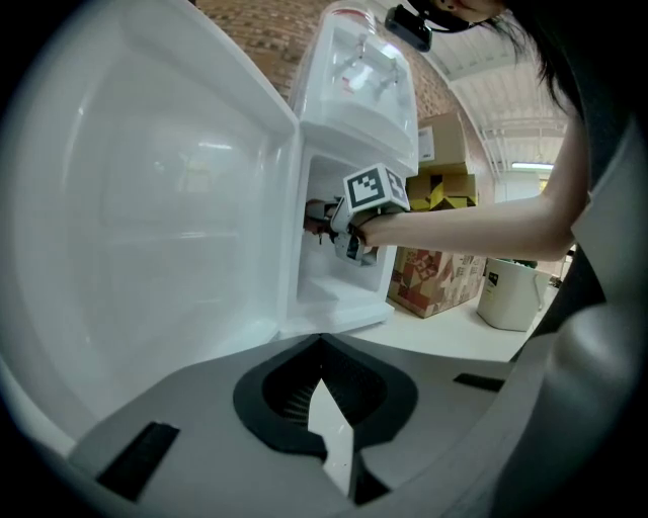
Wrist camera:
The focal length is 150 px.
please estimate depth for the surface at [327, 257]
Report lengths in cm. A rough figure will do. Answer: about 49 centimetres
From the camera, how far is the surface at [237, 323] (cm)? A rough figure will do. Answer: about 20 centimetres
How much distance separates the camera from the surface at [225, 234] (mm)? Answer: about 161 millimetres
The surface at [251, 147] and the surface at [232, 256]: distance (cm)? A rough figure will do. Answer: about 14 centimetres
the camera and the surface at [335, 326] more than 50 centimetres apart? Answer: no
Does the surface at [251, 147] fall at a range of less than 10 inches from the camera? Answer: yes
